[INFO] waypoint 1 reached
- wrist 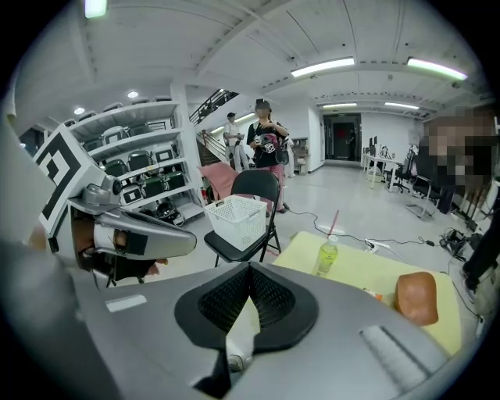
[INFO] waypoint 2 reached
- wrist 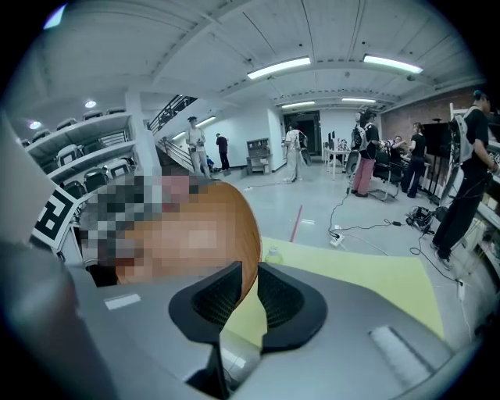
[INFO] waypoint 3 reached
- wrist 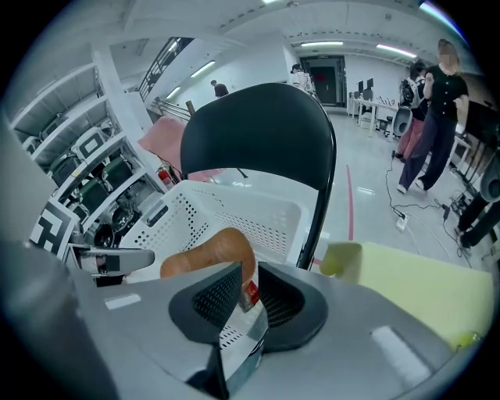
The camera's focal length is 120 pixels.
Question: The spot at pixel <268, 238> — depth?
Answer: Maybe 0.28 m.

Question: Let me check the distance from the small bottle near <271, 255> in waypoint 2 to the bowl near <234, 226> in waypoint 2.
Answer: roughly 0.21 m

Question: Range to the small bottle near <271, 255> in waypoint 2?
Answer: Depth: 0.34 m.

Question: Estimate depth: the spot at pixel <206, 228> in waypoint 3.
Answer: Estimated at 0.42 m.

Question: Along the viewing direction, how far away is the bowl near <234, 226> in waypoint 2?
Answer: It's 0.19 m away.

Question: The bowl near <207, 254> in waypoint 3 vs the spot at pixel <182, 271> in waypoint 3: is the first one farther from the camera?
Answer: yes

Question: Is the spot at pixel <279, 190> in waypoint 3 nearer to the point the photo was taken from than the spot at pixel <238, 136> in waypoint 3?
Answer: no

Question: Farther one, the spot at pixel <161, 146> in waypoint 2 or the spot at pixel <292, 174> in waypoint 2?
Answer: The spot at pixel <161, 146> in waypoint 2, I'd say.

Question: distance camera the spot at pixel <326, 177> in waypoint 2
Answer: Depth: 2.98 m.

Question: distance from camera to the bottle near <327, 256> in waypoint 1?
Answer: Around 0.32 m.

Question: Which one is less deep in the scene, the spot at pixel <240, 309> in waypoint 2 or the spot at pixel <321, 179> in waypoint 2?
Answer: Looks like the spot at pixel <240, 309> in waypoint 2.

